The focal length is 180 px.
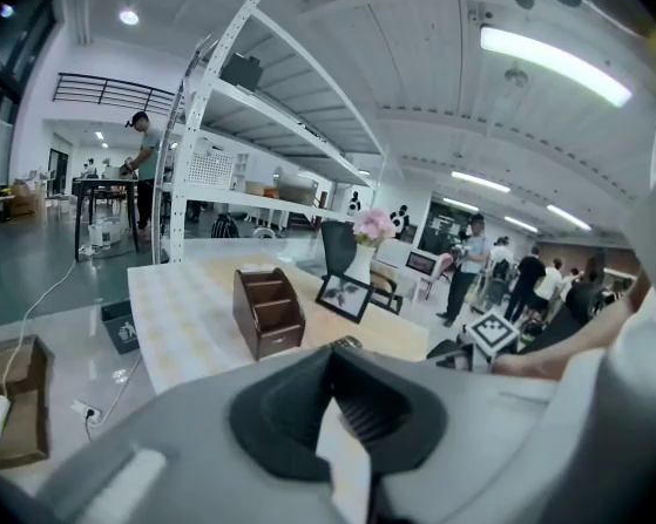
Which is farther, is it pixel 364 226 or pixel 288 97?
pixel 288 97

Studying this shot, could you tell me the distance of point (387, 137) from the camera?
2.97 meters

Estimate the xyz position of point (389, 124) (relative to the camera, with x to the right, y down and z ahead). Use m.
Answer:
(1.136, -2.546, 2.705)

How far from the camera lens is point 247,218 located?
4.00 meters

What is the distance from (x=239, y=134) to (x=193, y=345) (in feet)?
4.35

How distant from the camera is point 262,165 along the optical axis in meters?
3.85

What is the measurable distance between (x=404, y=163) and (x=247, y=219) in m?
4.17

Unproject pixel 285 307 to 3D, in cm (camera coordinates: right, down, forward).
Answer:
(-8.6, 9.4, 35.2)

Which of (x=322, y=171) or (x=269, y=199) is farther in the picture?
(x=322, y=171)

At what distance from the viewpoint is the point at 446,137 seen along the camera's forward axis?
7.969 feet

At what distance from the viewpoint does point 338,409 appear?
0.23 meters

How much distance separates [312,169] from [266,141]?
68.6 cm

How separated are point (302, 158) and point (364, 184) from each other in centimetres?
80.7

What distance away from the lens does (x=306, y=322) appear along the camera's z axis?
43.7cm

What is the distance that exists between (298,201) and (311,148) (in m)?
0.51

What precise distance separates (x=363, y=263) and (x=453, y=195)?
211.87 inches

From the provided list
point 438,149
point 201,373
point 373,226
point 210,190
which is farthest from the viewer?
point 438,149

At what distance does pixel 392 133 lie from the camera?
2.98m

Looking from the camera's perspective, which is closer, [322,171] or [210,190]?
[210,190]

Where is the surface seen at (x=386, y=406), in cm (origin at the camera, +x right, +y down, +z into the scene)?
(2.5, 6.3, 6.2)

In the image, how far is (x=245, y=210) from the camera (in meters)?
3.94

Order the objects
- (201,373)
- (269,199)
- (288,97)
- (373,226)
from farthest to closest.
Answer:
(288,97) → (269,199) → (373,226) → (201,373)

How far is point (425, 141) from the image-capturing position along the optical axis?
9.336ft
